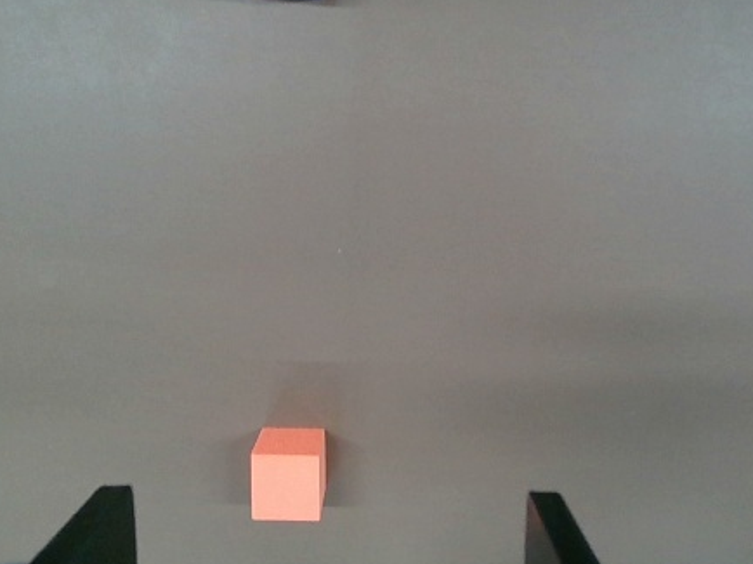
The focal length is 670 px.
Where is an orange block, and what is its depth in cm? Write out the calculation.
Position in the image: (290, 455)
Edge pixels: (288, 427), (288, 519)
Span in the image = 519 - 427 = 92 px
True span: about 8.2 cm
Depth = focal length * true span / span in the image = 670 * 8.2 / 92 = 59.7 cm
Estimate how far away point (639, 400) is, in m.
0.64
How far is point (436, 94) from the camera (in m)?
0.58
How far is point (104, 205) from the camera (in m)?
0.60
